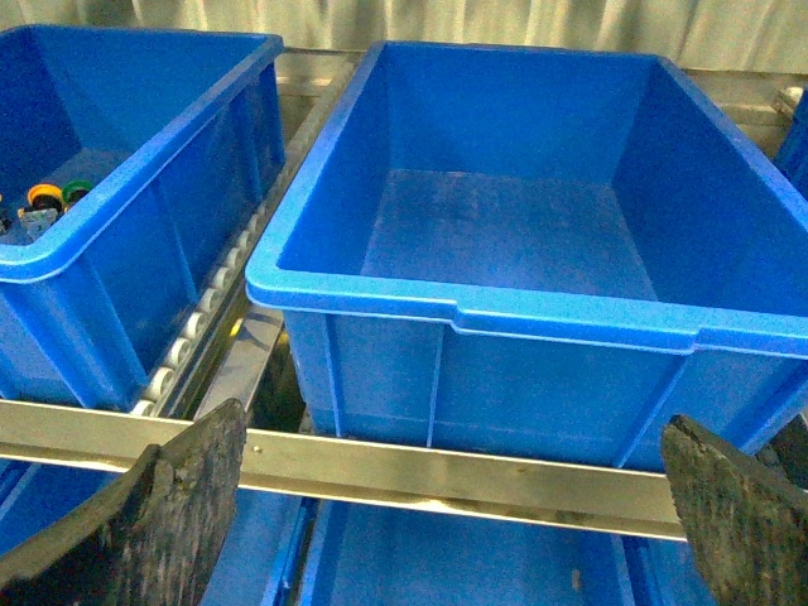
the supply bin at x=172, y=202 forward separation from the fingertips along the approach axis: 34 centimeters.
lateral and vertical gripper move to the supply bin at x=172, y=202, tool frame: Left 21 centimeters and down 6 centimeters.
